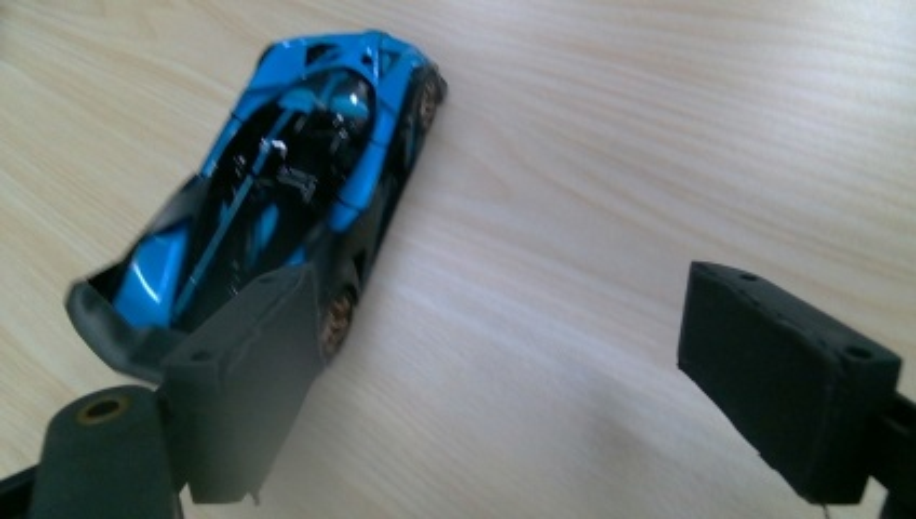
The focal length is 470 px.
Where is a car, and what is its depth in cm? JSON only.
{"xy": [284, 204], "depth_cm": 14.0}
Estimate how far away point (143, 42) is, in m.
0.230
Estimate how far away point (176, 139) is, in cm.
19.8
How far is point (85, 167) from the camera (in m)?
0.195
